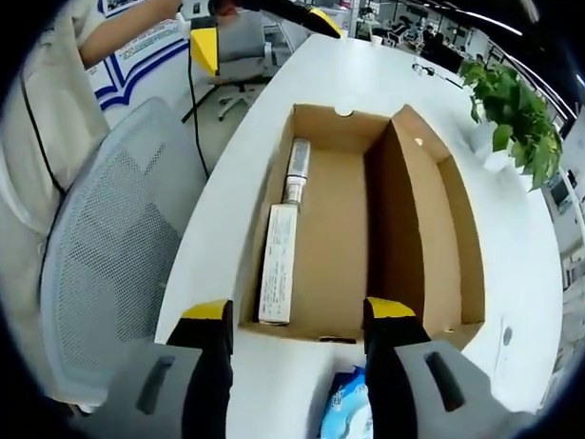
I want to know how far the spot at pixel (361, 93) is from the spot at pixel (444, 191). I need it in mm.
Approx. 358 millimeters
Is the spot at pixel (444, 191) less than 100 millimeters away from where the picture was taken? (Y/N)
N
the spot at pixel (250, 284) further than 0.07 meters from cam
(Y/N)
Y
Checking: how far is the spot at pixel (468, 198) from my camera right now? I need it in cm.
Approx. 23.3 centimeters
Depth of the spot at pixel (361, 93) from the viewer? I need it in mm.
Approx. 453 millimeters
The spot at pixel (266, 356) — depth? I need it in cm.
Approx. 19.3 centimeters
